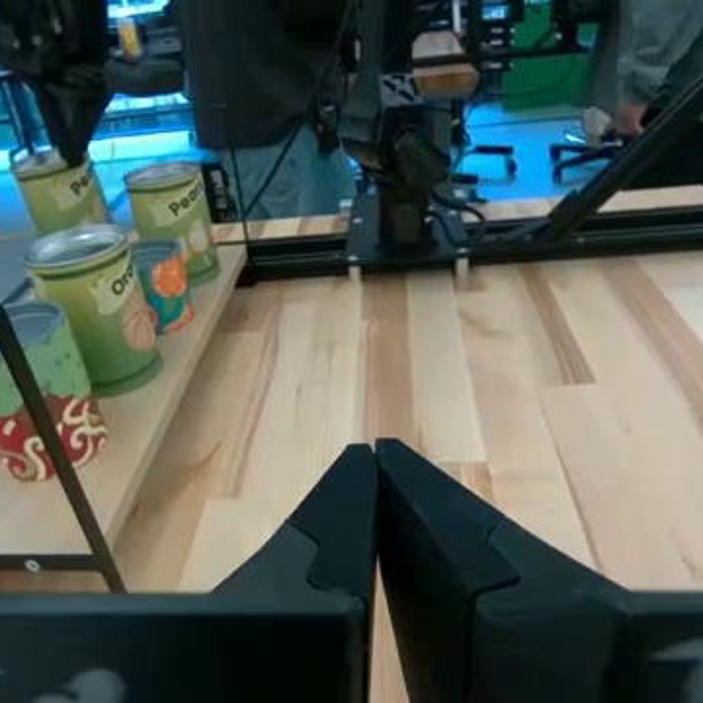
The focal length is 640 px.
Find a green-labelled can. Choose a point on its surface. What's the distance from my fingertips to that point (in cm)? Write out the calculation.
Where the fingertips would meet: at (369, 468), depth: about 11.0 cm
Green-labelled can: at (163, 184), depth: about 51.7 cm
Ahead = object depth - fingertip depth = 51.7 - 11.0 = 40.7 cm
Right of the fingertips: about -13.1 cm
Down from the fingertips: about -16.0 cm
Distance = sqrt(ahead^2 + right^2 + down^2) = sqrt(40.7^2 + (-13.1)^2 + (-16.0)^2) = 45.7 cm
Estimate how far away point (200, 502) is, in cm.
39.9
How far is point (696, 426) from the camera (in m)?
0.41
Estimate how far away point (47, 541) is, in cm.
32.2
